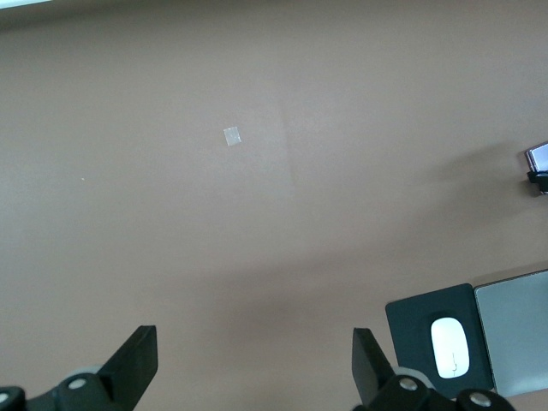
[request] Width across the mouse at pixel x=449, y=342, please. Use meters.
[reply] ~0.062 m
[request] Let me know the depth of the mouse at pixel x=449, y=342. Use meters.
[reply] ~0.597 m
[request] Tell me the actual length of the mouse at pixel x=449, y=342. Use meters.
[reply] ~0.113 m
